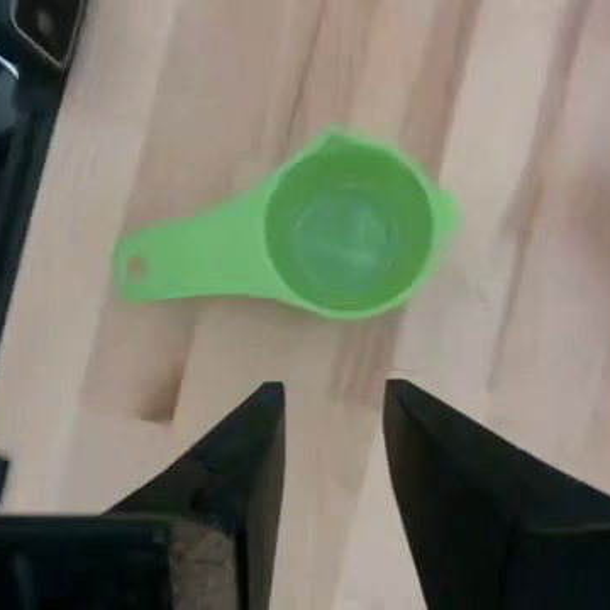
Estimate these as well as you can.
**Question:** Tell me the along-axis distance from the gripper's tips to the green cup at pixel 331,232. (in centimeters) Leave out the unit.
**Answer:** 15.4

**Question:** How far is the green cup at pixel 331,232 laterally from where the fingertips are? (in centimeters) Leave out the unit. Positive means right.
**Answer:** +1.4

